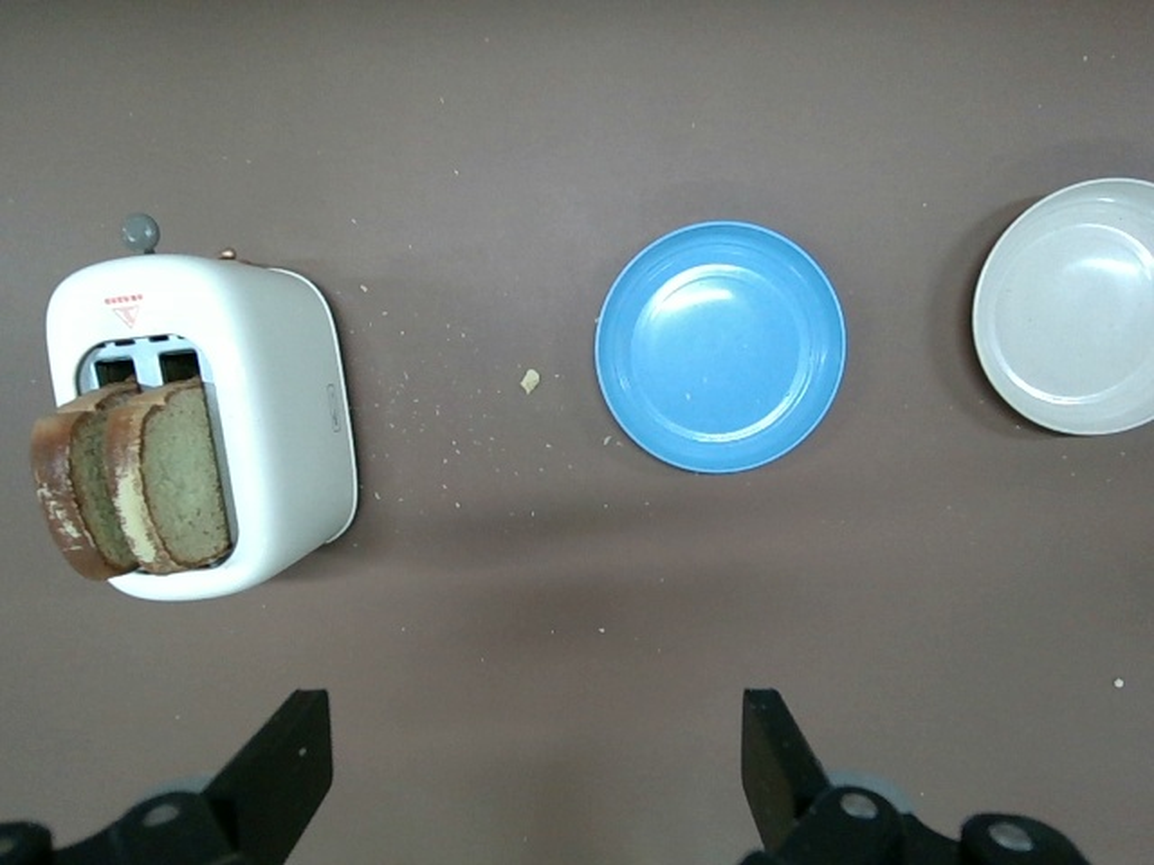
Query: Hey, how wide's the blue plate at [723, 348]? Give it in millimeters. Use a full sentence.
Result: The real width of the blue plate at [723, 348] is roughly 200 millimeters.
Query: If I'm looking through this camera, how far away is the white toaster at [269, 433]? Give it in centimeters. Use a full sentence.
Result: The distance from the camera to the white toaster at [269, 433] is 45.0 centimeters.
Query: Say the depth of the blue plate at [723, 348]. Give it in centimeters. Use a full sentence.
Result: From the viewpoint of this photo, the blue plate at [723, 348] is 57.2 centimeters away.
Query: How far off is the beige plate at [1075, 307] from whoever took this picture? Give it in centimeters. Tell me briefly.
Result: The beige plate at [1075, 307] sits 54.9 centimeters from the camera.
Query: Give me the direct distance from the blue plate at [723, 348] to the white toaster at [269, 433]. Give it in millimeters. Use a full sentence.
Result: The blue plate at [723, 348] and the white toaster at [269, 433] sit about 348 millimeters from each other.
